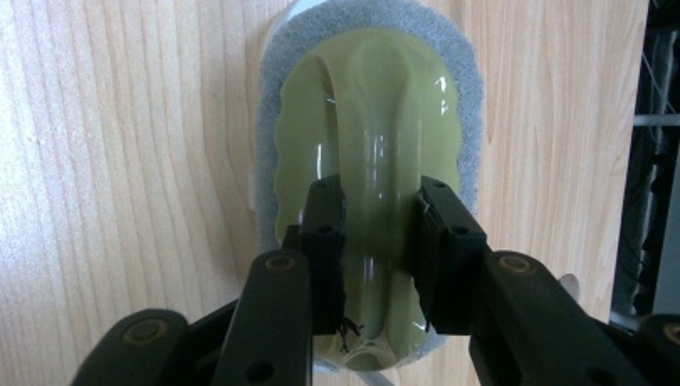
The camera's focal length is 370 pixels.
Estimate the distance between the camera and the surface at <625, 262>. In cm, please. Roughly is fine. Just the number.
170
Let me know the depth of the surface at <188, 272>. In cm, please. Roughly is fine. Just the number.
16
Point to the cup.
Not in frame
Tell me the distance from the camera to the scrubbing sponge at <371, 99>. In cm, please. Roughly is fine. Just the number.
9
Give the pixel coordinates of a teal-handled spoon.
Can't see any teal-handled spoon
